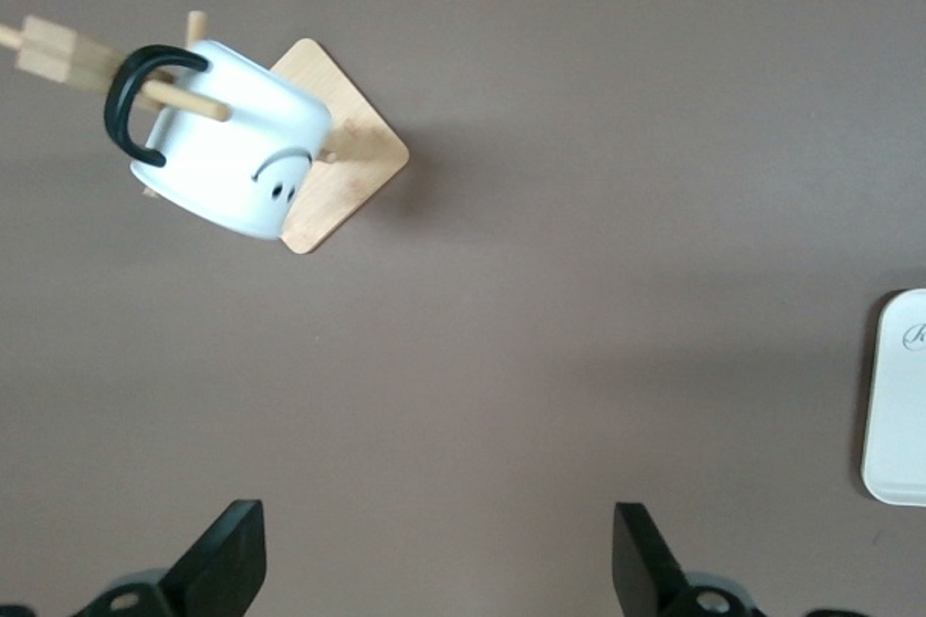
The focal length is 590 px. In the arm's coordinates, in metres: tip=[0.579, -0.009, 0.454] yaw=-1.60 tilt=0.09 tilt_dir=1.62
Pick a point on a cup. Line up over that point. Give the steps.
Cup: pixel (236, 151)
Spot straight below the gripper: (508, 327)
Offset right in the picture ≈ -0.134 m
Offset up in the picture ≈ 0.135 m
Picture right, in the arm's axes = (cos(yaw), sin(yaw)) = (cos(-1.60), sin(-1.60)) = (-0.029, -1.000)
Picture up, in the arm's axes = (-sin(yaw), cos(yaw)) = (1.000, -0.029)
Move = offset right × picture right + offset up × picture up = -0.134 × (-0.029, -1.000) + 0.135 × (1.000, -0.029) = (0.139, 0.130) m
New position = tip + move = (0.579, -0.009) + (0.139, 0.130) = (0.718, 0.121) m
Length of the move = √(0.139² + 0.130²) = 0.190 m
Lined up before the move (within 0.02 m)? 0.190 ≥ 0.02, so no
